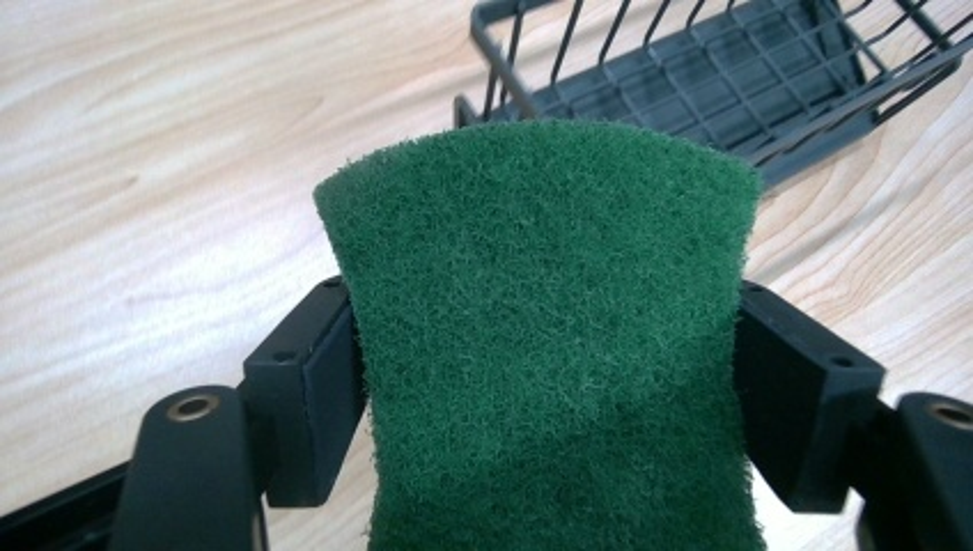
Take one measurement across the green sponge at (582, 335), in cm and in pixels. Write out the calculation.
Real size ≈ 5.8 cm
Edge pixels: (360, 338), (732, 334)
Size in the image = √((732 − 360)² + (338 − 334)²) = 372 px
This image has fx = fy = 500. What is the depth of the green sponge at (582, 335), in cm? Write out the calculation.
Distance from the camera = focal length × real size ÷ size in the image = 500 × 5.8 ÷ 372 = 7.8 cm
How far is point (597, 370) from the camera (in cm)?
7.4
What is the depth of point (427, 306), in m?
0.07
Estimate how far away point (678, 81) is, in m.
0.27
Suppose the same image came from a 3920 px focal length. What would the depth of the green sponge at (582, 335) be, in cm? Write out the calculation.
Distance from the camera = focal length × real size ÷ size in the image = 3920 × 5.8 ÷ 372 = 61.1 cm
